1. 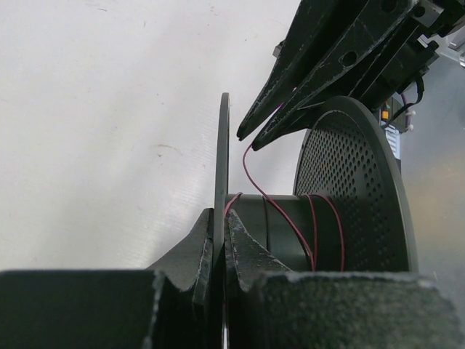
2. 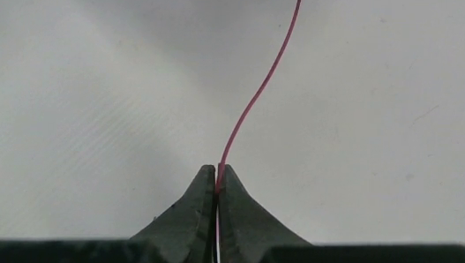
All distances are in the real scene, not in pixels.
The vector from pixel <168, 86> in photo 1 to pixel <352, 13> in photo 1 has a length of 12.6 inches.
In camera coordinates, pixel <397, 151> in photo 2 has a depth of 10.8 inches.
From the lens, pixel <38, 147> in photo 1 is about 14.7 inches away.
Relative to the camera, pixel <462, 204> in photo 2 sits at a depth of 10.7 inches.
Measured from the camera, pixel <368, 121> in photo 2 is 10.9 inches away.
